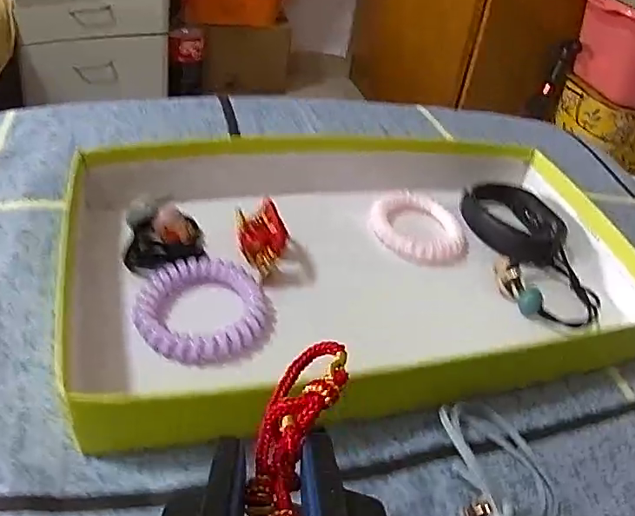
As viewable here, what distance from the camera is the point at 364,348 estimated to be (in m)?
0.211

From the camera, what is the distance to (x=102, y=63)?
118.8 cm

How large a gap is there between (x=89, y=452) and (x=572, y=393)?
0.644ft

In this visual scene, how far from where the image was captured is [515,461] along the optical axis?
0.180 metres

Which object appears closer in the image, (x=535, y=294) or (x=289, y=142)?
(x=535, y=294)

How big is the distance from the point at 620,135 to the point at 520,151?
84.6 centimetres

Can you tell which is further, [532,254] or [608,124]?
[608,124]

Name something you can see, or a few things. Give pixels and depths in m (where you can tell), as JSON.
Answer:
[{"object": "black band", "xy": [513, 222]}, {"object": "purple coil tie", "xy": [205, 312]}, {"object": "green tray", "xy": [366, 403], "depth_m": 0.177}, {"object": "teal bead", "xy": [533, 303], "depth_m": 0.239}, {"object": "red cord bracelet", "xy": [292, 464]}, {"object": "pink coil tie", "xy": [418, 231]}]

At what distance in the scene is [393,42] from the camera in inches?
54.30

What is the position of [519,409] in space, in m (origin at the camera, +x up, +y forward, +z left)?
(-0.059, 0.200, -0.083)

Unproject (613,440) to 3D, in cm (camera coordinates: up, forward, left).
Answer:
(-7.4, 19.5, -12.9)

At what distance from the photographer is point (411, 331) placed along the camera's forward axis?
0.223m

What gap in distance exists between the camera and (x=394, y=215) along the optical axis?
285mm

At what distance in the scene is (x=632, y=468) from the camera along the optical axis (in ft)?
0.607

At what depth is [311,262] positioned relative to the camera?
0.807 feet

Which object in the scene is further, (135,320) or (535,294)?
(535,294)

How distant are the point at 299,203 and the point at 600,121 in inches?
36.94

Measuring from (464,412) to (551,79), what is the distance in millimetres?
1063
